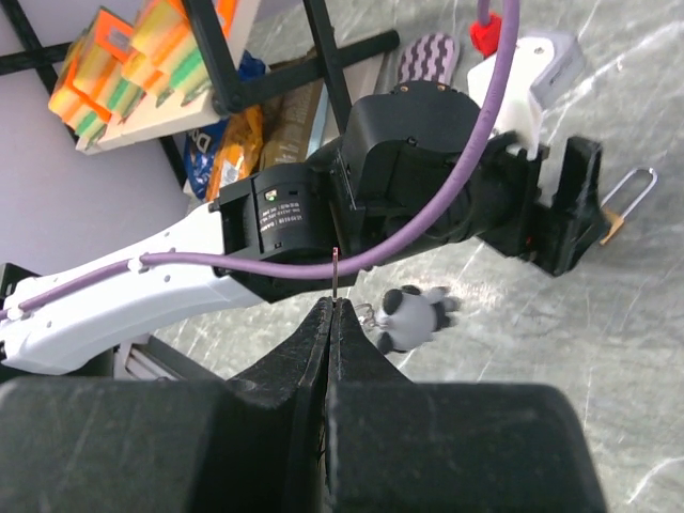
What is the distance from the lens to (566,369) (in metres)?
0.356

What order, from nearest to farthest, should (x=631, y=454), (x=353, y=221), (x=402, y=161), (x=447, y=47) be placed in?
(x=402, y=161), (x=353, y=221), (x=631, y=454), (x=447, y=47)

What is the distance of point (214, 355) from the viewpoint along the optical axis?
69.0 cm

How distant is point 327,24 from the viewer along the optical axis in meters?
0.482

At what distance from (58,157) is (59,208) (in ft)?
0.298

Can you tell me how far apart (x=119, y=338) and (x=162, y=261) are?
7.6 cm

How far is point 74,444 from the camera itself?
3.1cm

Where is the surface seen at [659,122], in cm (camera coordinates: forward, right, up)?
(36.0, 26.9, 11.4)

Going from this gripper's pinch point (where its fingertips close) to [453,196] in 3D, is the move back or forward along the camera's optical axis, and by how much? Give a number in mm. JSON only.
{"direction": "forward", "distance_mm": 53}

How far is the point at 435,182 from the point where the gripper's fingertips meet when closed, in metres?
0.105

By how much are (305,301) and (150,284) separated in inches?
13.11

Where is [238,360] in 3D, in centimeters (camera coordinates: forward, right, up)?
(64.4, -17.1, -16.3)

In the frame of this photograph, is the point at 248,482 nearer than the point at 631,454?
Yes

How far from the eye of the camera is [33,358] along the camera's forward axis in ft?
0.917

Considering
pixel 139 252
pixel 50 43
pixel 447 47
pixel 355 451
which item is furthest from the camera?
pixel 50 43

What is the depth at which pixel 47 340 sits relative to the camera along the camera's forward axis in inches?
10.75

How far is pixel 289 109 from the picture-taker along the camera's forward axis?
608 millimetres

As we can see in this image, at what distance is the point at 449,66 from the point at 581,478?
1.812 feet

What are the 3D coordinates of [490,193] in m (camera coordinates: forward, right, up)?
(0.287, 0.096, 0.041)

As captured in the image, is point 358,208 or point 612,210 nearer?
point 358,208

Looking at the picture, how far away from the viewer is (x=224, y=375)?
2.161 ft

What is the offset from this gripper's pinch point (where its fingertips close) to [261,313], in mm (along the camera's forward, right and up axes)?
(490, -130, -72)

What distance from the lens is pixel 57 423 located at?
0.032 m

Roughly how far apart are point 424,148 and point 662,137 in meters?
0.284

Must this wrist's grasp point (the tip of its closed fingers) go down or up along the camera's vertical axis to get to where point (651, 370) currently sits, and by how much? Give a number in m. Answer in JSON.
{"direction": "down", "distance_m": 0.071}

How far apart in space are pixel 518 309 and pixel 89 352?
35.9 centimetres

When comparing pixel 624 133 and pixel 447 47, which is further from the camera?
pixel 447 47
